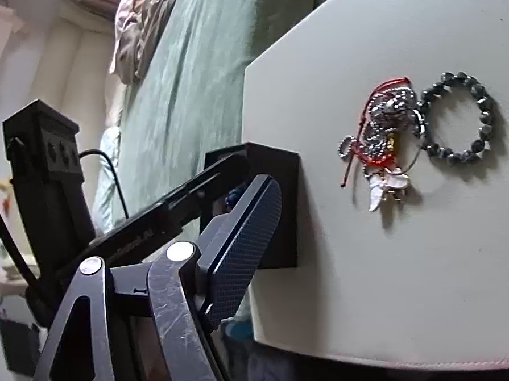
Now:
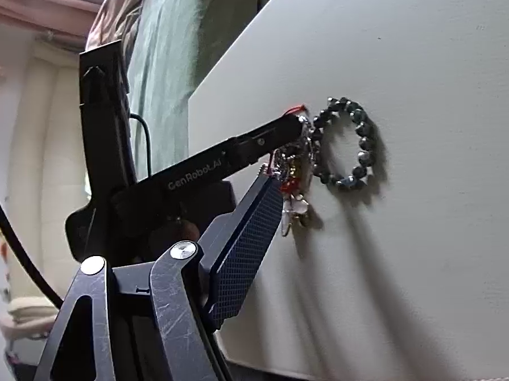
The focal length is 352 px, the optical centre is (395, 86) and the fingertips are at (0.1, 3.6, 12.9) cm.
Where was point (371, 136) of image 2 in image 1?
[492, 111]
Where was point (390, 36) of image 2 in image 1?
out of view
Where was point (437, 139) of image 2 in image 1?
out of view
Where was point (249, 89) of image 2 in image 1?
[334, 60]
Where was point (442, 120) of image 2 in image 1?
out of view
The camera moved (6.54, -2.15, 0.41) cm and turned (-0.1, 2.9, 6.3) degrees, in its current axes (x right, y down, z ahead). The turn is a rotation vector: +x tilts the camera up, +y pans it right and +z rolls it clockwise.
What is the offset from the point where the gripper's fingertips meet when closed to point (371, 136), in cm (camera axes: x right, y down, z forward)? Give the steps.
Same point in image 1: (492, 111)
Lens distortion: small
Corrected for the turn = (492, 111) rotated by (0.1, -2.9, -6.3) degrees = (475, 100)
Disparity in x = 475 - 371 = 104 px
Pixels from centre = 475 - 395 = 80 px
Depth = (focal length · move right - pixels from centre · move ahead) / disparity = (352 · 6.54 - 80 · 0.41) / 104 = (2302.08 - 32.8) / 104 = 2269.28 / 104 = 21.8 cm
Right of the camera = (x - centre x) · depth / focal length = (371 - 395) · 21.8 / 352 = -1.5 cm
Down from the camera = (y - centre y) · depth / focal length = (136 - 86) · 21.8 / 352 = 3.1 cm
Offset = (right, down, depth) - fingertips = (-1.5, 3.1, 21.8) - (0.1, 3.6, 12.9) = (-1.6, -0.5, 8.9) cm
Between the fingers? no
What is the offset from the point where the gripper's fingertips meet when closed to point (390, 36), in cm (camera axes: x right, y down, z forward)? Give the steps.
Same point in image 1: out of view, so can't triangulate
Depth ≈ 22.3 cm
Right of the camera = (x - centre x) · depth / focal length = (390 - 395) · 22.3 / 352 = -0.3 cm
Down from the camera = (y - centre y) · depth / focal length = (36 - 86) · 22.3 / 352 = -3.2 cm
Offset = (right, down, depth) - fingertips = (-0.3, -3.2, 22.3) - (0.1, 3.6, 12.9) = (-0.4, -6.8, 9.4) cm
Between the fingers? no
